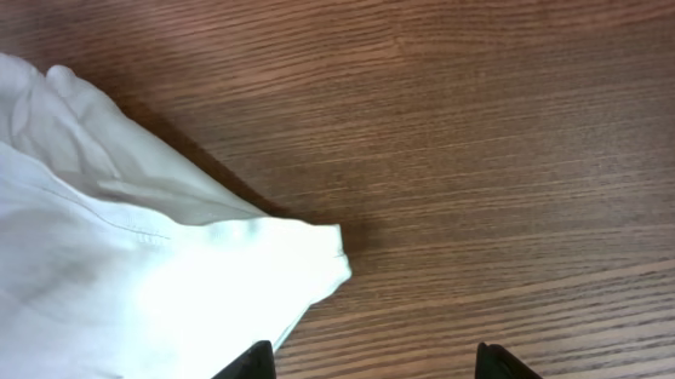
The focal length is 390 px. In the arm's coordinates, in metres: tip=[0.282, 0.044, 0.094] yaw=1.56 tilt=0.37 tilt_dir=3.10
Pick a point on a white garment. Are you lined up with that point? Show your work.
White garment: at (158, 276)
Spot straight below the gripper: (381, 274)
Error right in the image ≈ -0.103 m
Error up in the image ≈ 0.001 m
Image right, in the arm's axes = (cos(yaw), sin(yaw)) = (cos(1.56), sin(1.56)) = (0.011, 1.000)
Image up, in the arm's axes = (-sin(yaw), cos(yaw)) = (-1.000, 0.011)
Move = error right × image right + error up × image up = -0.103 × (0.011, 1.000) + 0.001 × (-1.000, 0.011) = (-0.002, -0.103) m
Target = tip + move = (0.282, 0.044) + (-0.002, -0.103) = (0.280, -0.059) m
Distance to move = √((-0.002)² + (-0.103)²) = 0.103 m
Lined up (within 0.02 m)? 0.103 ≥ 0.02, so no
